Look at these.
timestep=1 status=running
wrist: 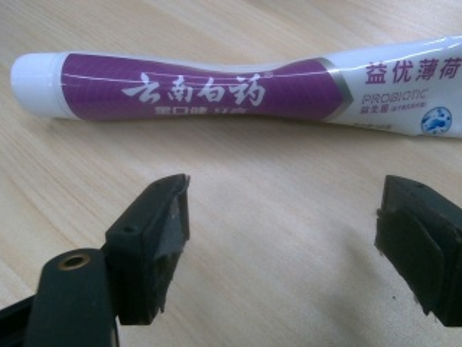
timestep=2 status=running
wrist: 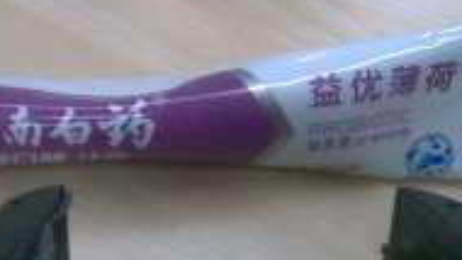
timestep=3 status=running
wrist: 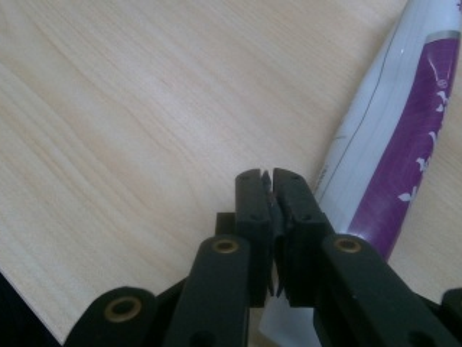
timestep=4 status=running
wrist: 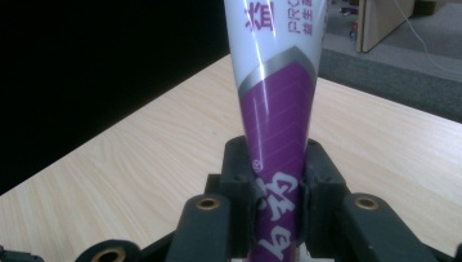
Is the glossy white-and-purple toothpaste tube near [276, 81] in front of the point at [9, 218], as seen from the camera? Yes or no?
Yes.
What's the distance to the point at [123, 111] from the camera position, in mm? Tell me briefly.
The camera is 698 millimeters from the point at [123, 111].
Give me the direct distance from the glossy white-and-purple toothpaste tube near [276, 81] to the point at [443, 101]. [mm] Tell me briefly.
Somewhere around 1543 millimeters.
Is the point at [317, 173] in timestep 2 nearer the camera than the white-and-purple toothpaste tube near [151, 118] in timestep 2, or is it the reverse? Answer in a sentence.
It looks like the white-and-purple toothpaste tube near [151, 118] in timestep 2 is nearer.
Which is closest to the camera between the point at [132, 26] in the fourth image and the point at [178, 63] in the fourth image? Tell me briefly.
The point at [132, 26] in the fourth image, it seems.
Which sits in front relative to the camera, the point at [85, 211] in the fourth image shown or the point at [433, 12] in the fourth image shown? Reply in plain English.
Should be the point at [85, 211] in the fourth image shown.
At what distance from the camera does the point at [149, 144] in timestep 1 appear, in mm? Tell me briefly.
Roughly 145 millimeters from the viewpoint.
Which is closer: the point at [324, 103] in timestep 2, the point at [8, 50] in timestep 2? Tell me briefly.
The point at [324, 103] in timestep 2 is nearer.
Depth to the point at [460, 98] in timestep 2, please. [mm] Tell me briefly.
Estimated at 140 millimeters.
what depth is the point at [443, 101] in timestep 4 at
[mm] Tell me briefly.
That's 1264 millimeters.
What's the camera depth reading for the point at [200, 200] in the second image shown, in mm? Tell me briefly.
Its depth is about 147 millimeters.
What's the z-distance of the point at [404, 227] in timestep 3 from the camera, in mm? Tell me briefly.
It's about 131 millimeters away.
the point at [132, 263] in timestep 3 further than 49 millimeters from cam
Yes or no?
Yes.
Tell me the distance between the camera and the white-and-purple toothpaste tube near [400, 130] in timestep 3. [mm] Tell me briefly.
About 122 millimeters.
